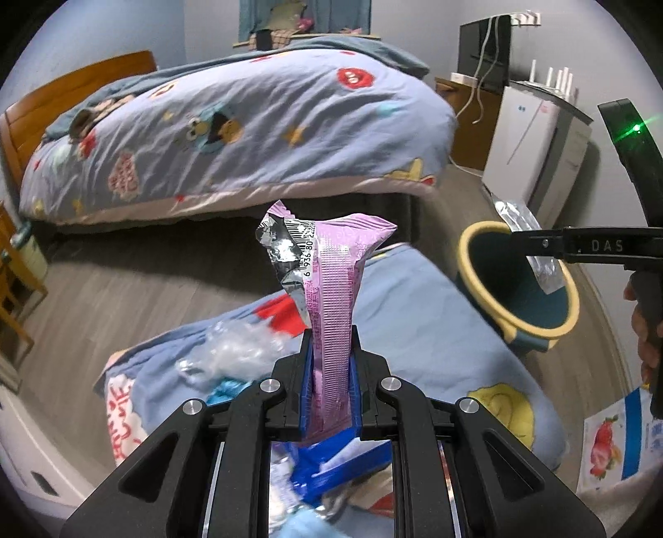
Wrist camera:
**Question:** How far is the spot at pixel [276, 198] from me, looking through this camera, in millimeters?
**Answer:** 479 millimeters.

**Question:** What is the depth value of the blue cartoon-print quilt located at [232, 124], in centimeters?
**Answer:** 45 centimeters.

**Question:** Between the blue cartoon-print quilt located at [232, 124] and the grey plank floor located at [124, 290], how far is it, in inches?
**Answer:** 24 inches.

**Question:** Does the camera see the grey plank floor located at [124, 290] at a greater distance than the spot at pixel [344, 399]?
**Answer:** Yes.

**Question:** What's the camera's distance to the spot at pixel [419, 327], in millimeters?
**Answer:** 306 millimeters.

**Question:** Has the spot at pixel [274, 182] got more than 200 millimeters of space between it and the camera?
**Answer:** Yes.

